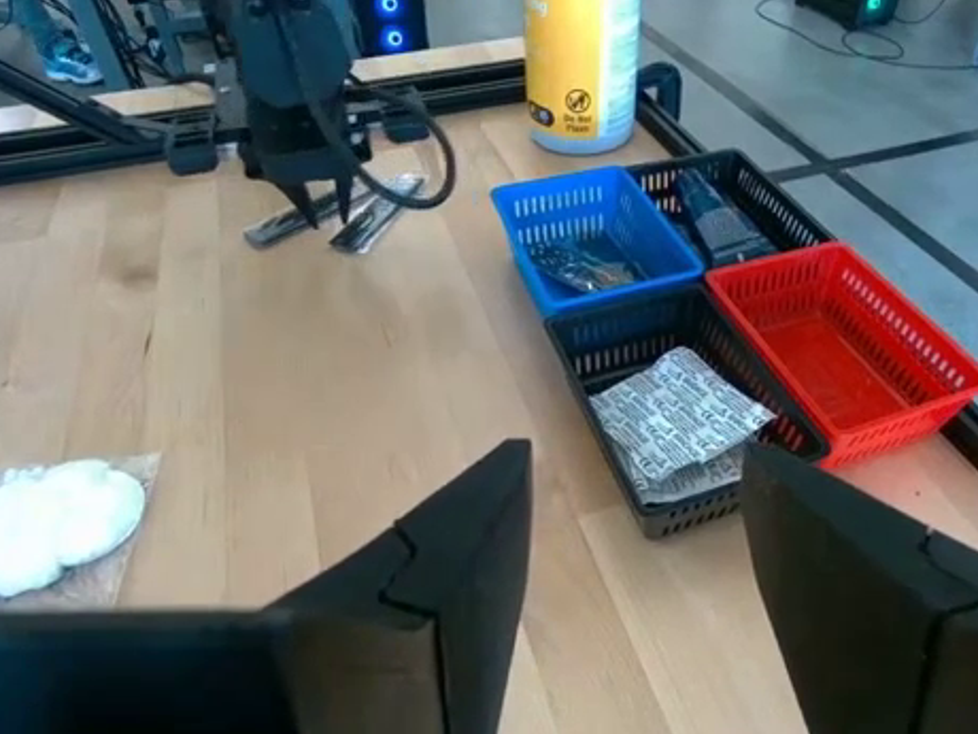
<question>Would the hand remain short of the black bin near (613, 339) following a 17 centimeters forward move along its axis?</question>
<answer>yes</answer>
